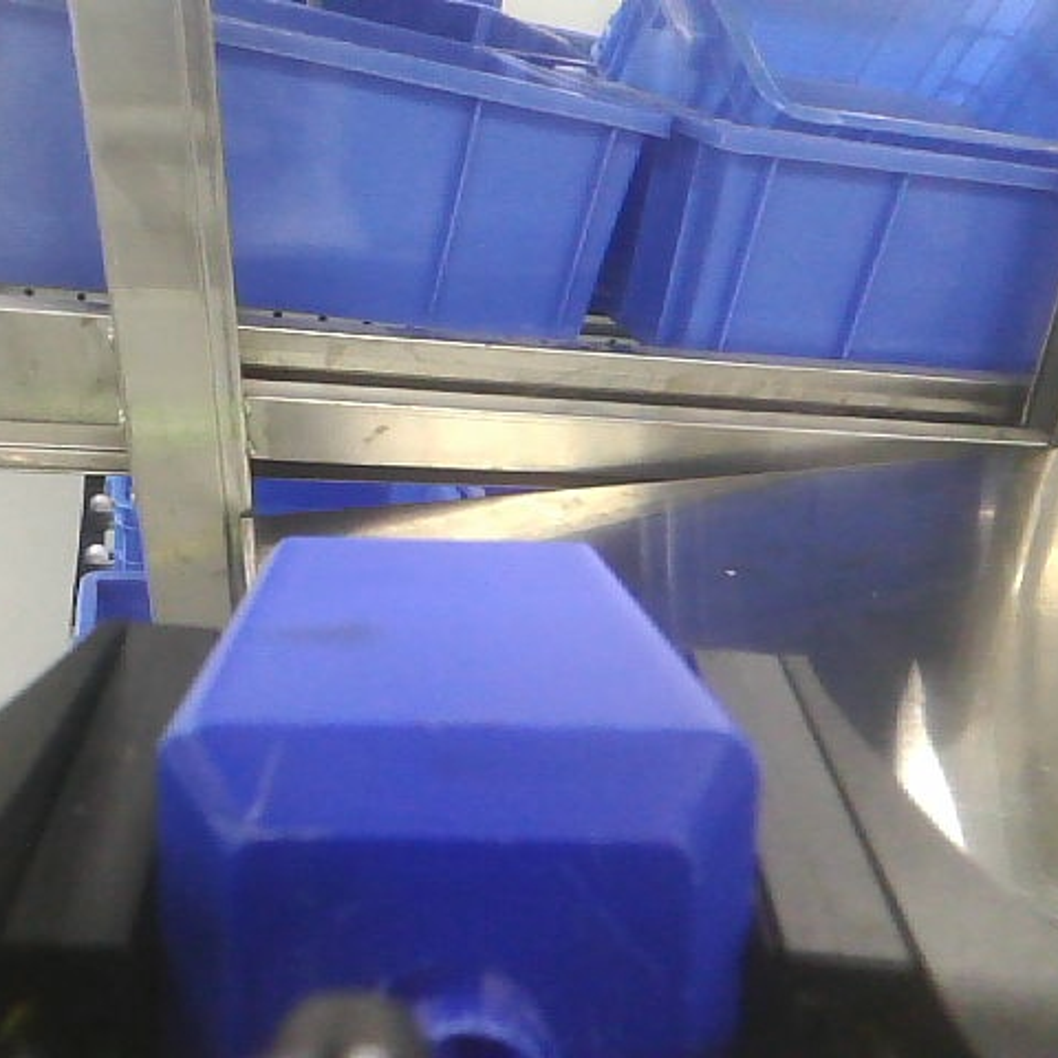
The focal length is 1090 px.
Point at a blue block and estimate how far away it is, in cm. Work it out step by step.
Pixel: (457, 792)
Edges: (161, 796), (754, 801)
Size in pixels = sqrt((754 - 161)^2 + (801 - 796)^2) = 593 px
True size: about 4.0 cm
Distance = focal length * true size / size in pixels = 1090 * 4.0 / 593 = 7.4 cm
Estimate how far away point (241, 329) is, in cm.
63.7
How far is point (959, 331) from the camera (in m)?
0.79
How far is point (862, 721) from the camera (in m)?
0.48
